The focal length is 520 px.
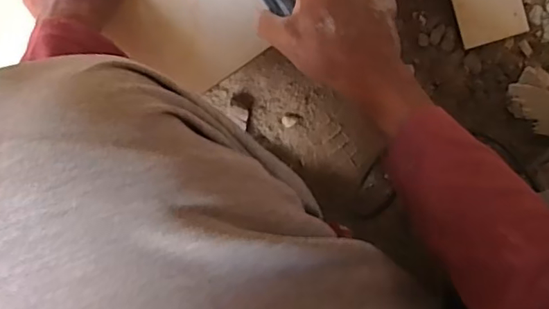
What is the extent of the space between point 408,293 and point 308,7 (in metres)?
0.222

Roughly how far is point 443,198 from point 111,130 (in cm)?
22.1

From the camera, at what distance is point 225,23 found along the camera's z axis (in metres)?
0.503

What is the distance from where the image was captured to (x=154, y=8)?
50.8 cm

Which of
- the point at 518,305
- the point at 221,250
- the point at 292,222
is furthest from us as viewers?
the point at 518,305

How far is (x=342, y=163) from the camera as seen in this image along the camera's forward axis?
1.932ft

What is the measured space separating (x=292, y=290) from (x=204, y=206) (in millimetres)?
74

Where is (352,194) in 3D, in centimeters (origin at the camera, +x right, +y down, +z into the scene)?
(9.1, 4.5, 59.3)

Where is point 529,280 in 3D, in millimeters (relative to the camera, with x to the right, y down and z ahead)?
(153, 77, 296)

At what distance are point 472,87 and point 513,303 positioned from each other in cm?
31.8

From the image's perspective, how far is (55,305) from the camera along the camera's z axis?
8.10 inches

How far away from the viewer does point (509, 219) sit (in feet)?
1.034

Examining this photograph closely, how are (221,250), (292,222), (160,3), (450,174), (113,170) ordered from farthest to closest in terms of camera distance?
(160,3)
(450,174)
(292,222)
(221,250)
(113,170)

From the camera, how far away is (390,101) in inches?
14.08

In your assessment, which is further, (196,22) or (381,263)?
(196,22)

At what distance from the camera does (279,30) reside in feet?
1.375

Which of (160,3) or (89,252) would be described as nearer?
(89,252)

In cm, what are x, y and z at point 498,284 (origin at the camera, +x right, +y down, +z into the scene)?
(13.9, 8.1, 30.9)

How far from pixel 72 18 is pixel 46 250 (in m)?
0.298

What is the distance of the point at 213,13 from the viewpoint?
50.2 centimetres

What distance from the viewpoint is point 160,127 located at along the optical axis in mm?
210

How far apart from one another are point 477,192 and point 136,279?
0.706 feet

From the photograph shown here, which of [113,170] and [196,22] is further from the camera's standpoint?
[196,22]
